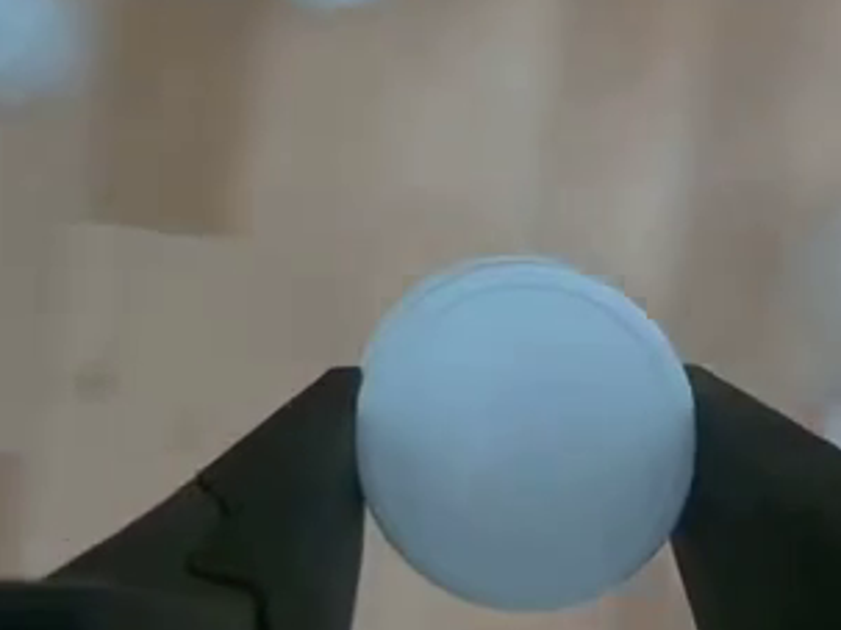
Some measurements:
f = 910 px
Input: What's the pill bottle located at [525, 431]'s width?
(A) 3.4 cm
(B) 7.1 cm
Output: (A)
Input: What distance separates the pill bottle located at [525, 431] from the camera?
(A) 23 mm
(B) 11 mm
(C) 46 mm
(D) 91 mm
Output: (D)
